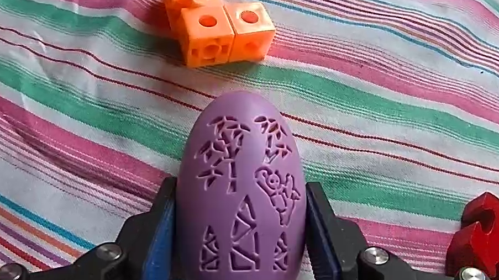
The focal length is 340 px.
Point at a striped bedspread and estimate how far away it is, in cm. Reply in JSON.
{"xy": [435, 69], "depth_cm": 17.0}
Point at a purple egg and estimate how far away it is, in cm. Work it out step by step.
Location: (241, 178)
Endpoints: (176, 192), (305, 196)
Span in the image = √((305 - 176)² + (196 - 192)²) = 129 px
Actual span ≈ 4.1 cm
Depth = focal length × actual span / span in the image = 340 × 4.1 / 129 = 10.8 cm
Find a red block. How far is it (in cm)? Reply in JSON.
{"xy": [493, 241], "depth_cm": 10.1}
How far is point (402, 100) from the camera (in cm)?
15.5
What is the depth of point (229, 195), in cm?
9.7
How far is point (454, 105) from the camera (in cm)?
15.7
